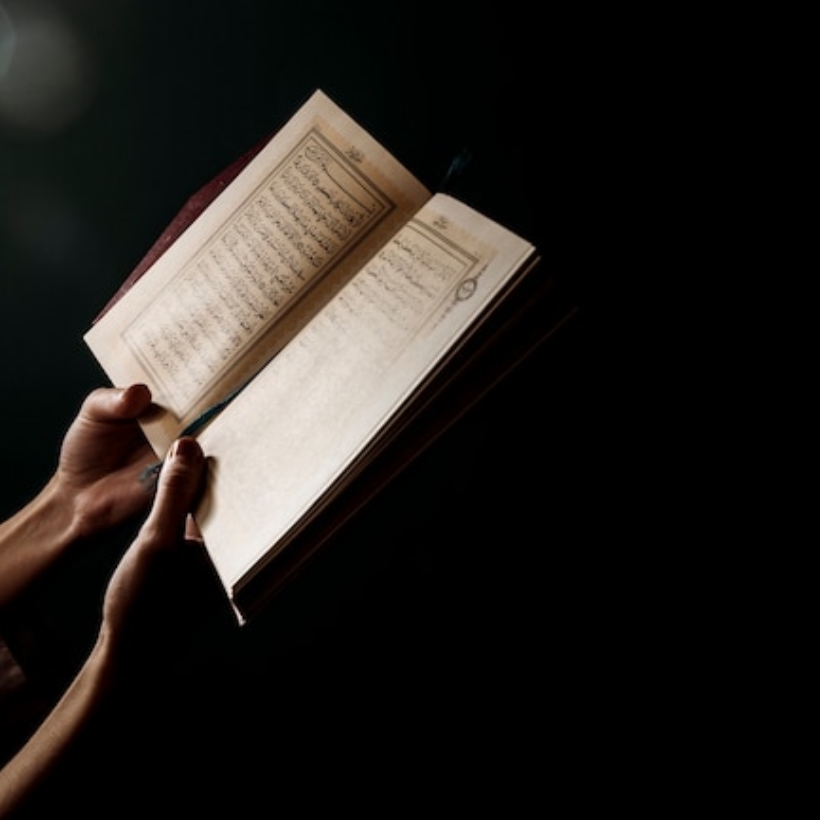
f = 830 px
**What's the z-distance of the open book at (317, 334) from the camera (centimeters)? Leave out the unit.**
35.2

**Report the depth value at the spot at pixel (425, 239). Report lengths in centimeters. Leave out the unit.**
34.0

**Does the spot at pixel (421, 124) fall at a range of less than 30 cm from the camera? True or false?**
False.

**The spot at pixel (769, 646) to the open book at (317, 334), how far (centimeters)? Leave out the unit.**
33.5

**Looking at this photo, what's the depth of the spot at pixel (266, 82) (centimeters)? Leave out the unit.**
51.7

